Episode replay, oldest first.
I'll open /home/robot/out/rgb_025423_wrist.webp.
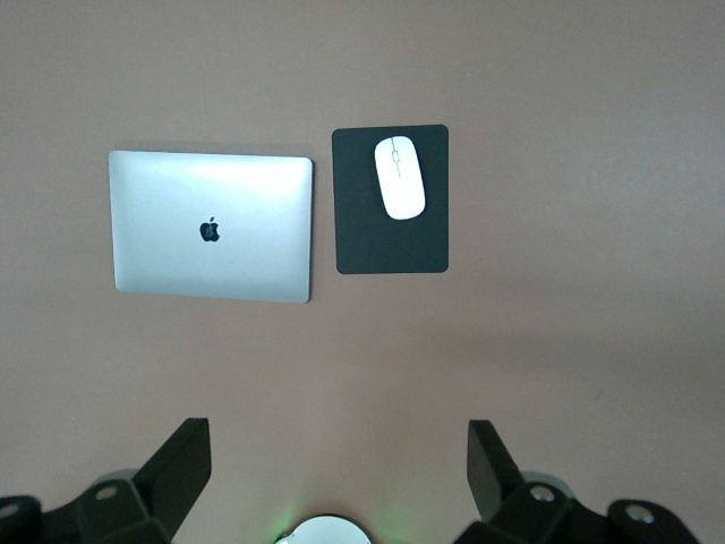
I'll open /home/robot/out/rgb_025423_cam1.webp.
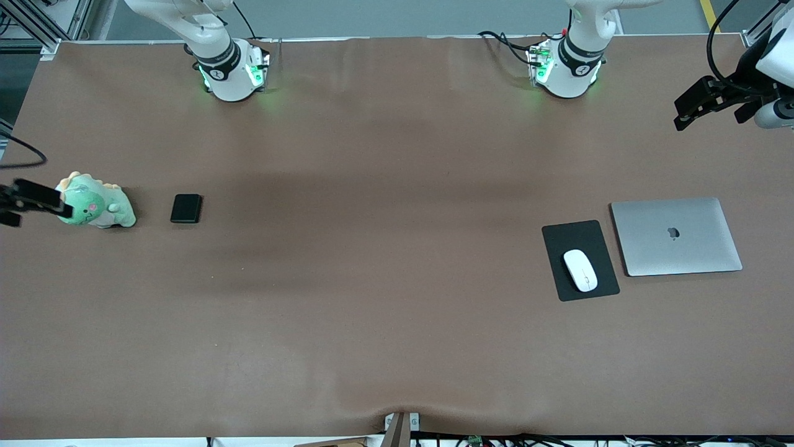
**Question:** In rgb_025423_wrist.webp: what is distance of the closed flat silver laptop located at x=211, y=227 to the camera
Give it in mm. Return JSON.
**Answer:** {"result_mm": 650}

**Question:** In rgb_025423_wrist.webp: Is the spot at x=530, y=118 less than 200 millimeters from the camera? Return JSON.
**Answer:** {"result": false}

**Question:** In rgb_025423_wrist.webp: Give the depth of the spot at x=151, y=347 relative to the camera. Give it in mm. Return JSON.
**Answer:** {"result_mm": 697}

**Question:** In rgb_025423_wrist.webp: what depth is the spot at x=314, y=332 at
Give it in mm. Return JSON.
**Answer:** {"result_mm": 675}

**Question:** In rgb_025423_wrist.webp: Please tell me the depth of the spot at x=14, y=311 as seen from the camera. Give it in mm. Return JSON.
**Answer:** {"result_mm": 702}

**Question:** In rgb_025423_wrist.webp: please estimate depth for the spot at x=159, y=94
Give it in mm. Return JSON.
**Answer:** {"result_mm": 630}

